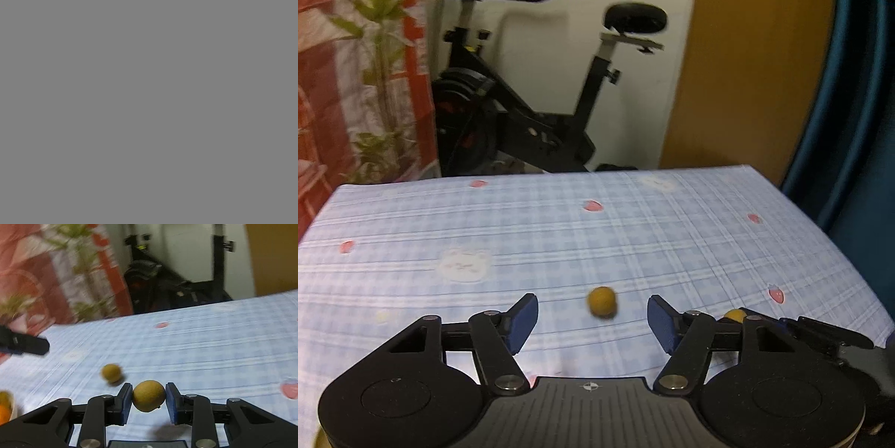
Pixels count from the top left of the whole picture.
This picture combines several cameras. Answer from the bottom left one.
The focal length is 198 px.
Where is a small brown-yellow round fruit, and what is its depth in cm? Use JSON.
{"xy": [149, 395], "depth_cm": 12.6}
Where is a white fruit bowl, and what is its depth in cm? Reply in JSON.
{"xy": [13, 406], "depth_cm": 21.4}
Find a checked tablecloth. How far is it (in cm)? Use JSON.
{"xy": [228, 354], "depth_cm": 24.0}
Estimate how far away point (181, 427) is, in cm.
16.7
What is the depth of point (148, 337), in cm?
35.5
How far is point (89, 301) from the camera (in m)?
1.082
